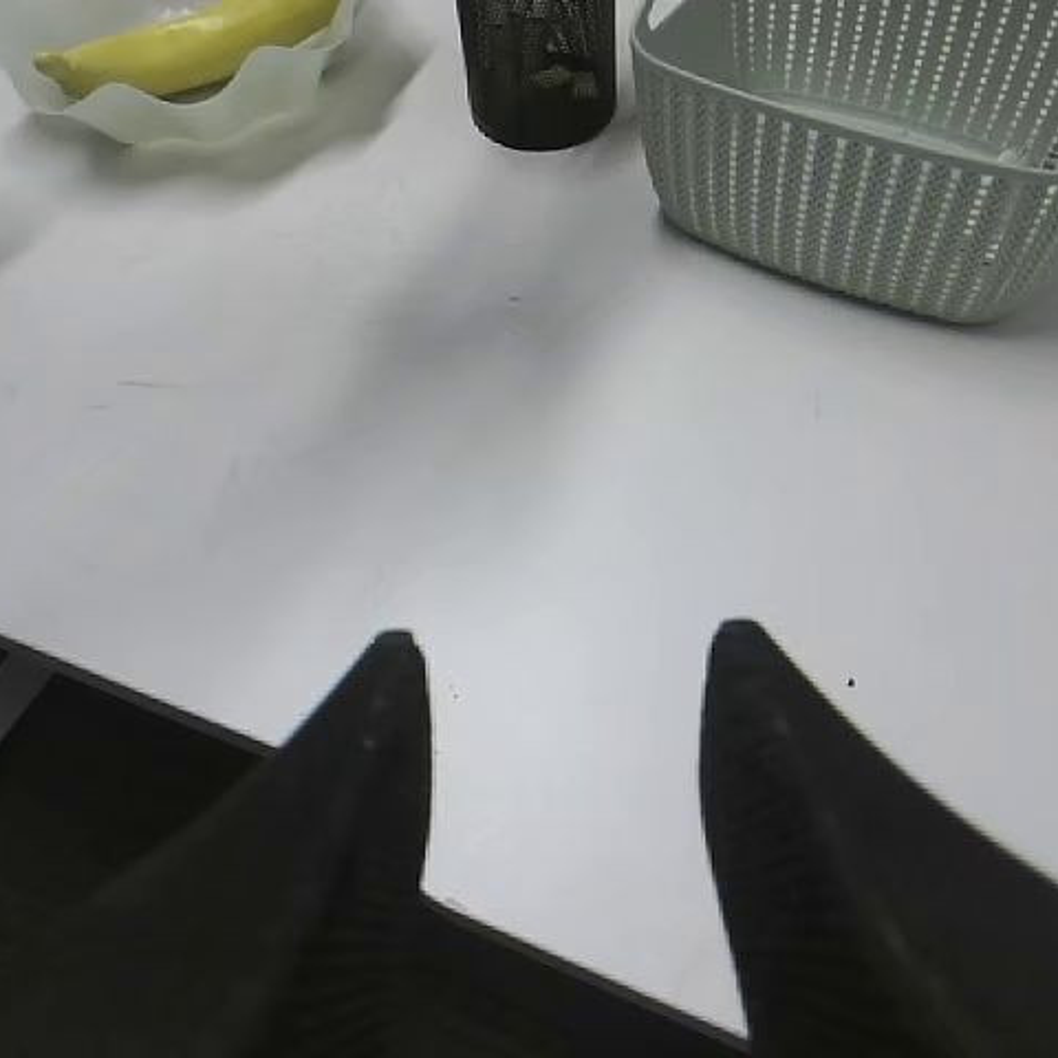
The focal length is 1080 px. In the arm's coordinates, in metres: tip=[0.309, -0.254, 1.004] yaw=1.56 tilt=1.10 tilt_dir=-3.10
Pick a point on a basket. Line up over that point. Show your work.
Basket: at (884, 179)
Going straight down, the gripper lands: below the picture
Gap right in the picture ≈ 0.110 m
Gap up in the picture ≈ 0.282 m
Picture right, in the arm's axes = (cos(yaw), sin(yaw)) = (cos(1.56), sin(1.56)) = (0.011, 1.000)
Picture up, in the arm's axes = (-sin(yaw), cos(yaw)) = (-1.000, 0.011)
Move = gap right × picture right + gap up × picture up = 0.110 × (0.011, 1.000) + 0.282 × (-1.000, 0.011) = (-0.281, 0.113) m
Goal = tip + move = (0.309, -0.254) + (-0.281, 0.113) = (0.028, -0.141) m
Length of the move = √((-0.281)² + 0.113²) = 0.303 m
Lined up before the move (within 0.02 m)? 0.303 ≥ 0.02, so no
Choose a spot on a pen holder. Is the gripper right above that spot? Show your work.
Pen holder: at (536, 67)
Going straight down, the gripper lands: below the picture
Gap right in the picture ≈ -0.023 m
Gap up in the picture ≈ 0.417 m
Picture right, in the arm's axes = (cos(yaw), sin(yaw)) = (cos(1.56), sin(1.56)) = (0.011, 1.000)
Picture up, in the arm's axes = (-sin(yaw), cos(yaw)) = (-1.000, 0.011)
Move = gap right × picture right + gap up × picture up = -0.023 × (0.011, 1.000) + 0.417 × (-1.000, 0.011) = (-0.417, -0.018) m
Goal = tip + move = (0.309, -0.254) + (-0.417, -0.018) = (-0.108, -0.272) m
Length of the move = √((-0.417)² + (-0.018)²) = 0.417 m
Lined up (within 0.02 m)? 0.417 ≥ 0.02, so no
